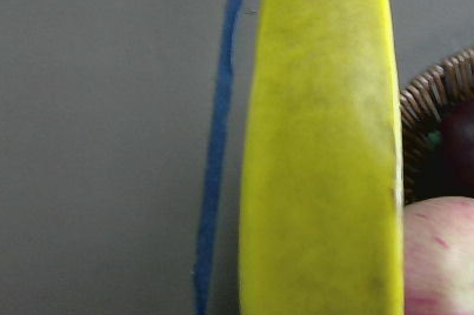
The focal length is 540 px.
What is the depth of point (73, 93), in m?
0.326
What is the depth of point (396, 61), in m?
0.318
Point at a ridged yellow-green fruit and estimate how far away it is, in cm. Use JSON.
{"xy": [320, 236], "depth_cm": 11.8}
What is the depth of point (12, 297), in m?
0.306
